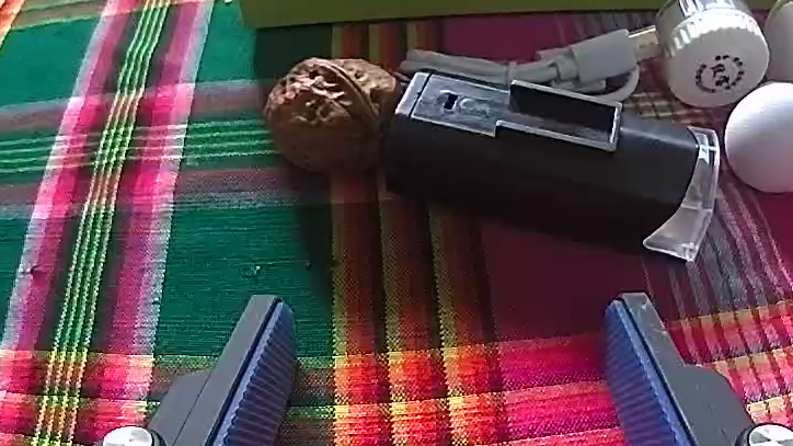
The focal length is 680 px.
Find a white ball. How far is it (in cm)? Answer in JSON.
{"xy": [779, 135], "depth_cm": 13.4}
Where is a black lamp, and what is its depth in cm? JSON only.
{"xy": [538, 162], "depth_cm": 12.9}
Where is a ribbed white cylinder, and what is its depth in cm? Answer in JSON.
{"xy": [713, 47], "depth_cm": 14.9}
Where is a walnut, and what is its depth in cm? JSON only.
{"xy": [330, 113], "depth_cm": 14.1}
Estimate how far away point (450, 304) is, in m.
0.129
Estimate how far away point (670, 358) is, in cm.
9.3
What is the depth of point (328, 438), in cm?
11.1
